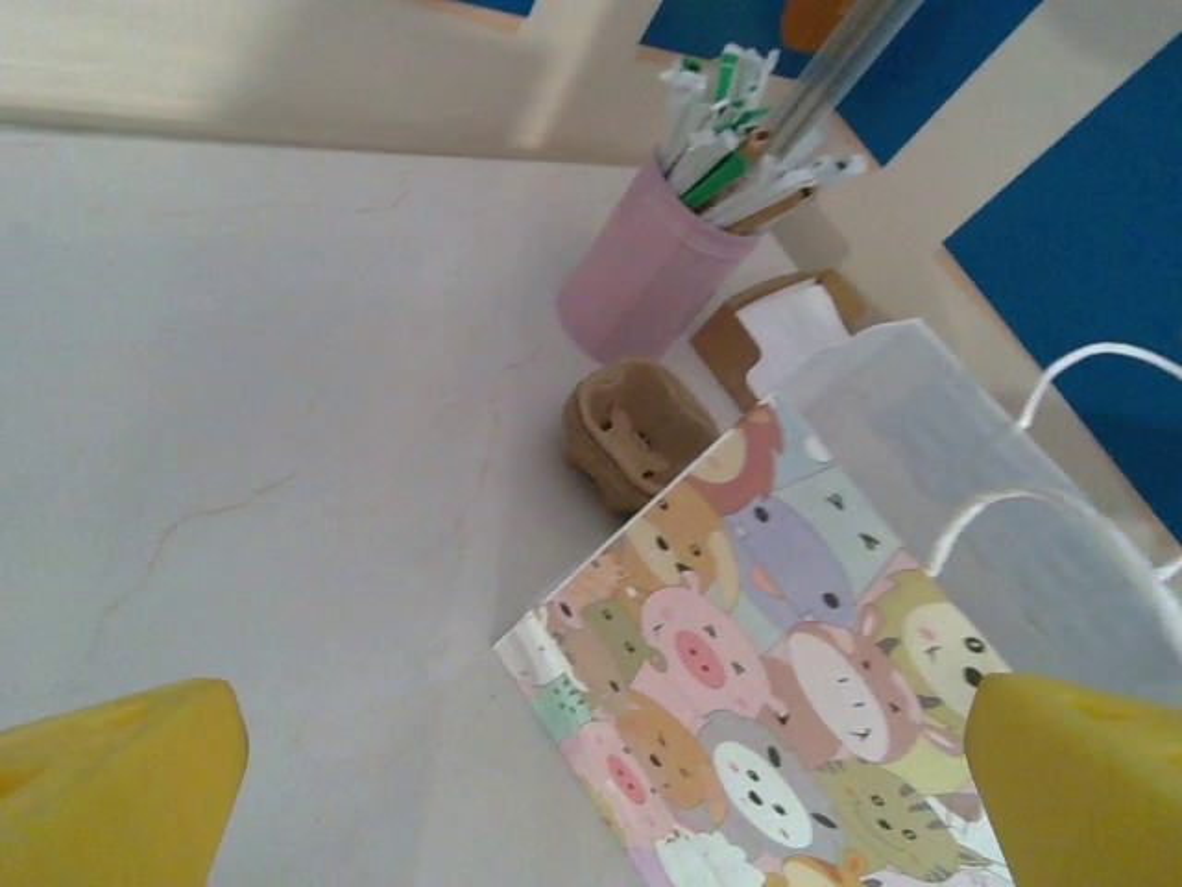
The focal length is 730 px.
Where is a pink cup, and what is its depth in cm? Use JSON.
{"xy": [654, 267], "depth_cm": 52.6}
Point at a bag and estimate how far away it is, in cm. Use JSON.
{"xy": [758, 669], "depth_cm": 27.6}
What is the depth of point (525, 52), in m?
0.621
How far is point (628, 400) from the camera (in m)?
0.537
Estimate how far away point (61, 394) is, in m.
0.384
